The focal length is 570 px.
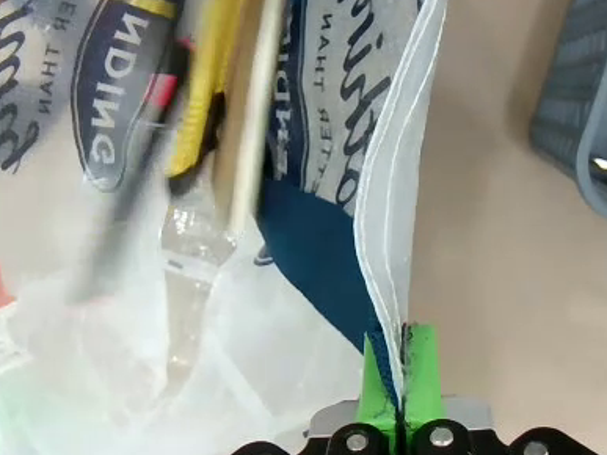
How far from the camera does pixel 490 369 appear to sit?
0.388 meters

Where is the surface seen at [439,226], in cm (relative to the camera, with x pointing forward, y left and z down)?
(36.6, -8.9, 0.0)

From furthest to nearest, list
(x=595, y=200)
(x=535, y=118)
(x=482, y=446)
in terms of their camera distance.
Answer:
1. (x=535, y=118)
2. (x=595, y=200)
3. (x=482, y=446)

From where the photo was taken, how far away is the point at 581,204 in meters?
0.355

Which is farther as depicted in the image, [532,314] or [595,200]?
[532,314]

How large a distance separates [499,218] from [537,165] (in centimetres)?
4.4

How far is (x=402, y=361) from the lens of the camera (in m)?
0.123

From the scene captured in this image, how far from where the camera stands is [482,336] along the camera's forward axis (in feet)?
1.254

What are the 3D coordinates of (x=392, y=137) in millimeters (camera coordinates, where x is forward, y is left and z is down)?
(115, -18, -19)

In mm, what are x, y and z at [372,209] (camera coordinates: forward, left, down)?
(119, -15, -4)

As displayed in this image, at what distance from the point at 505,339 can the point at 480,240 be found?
0.077 metres

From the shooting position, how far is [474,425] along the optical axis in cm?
10.8

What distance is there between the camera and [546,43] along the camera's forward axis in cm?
33.1

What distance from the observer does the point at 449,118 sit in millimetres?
348

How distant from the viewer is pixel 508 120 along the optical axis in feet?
1.133

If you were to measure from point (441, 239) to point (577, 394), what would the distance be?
17.1 centimetres

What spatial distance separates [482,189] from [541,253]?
6.3cm

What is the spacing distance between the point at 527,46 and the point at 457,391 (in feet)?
0.811

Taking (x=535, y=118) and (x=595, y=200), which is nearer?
(x=595, y=200)

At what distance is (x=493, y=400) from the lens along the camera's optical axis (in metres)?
0.394

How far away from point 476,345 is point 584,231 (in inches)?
4.38

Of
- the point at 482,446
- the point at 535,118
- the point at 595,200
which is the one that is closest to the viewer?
the point at 482,446
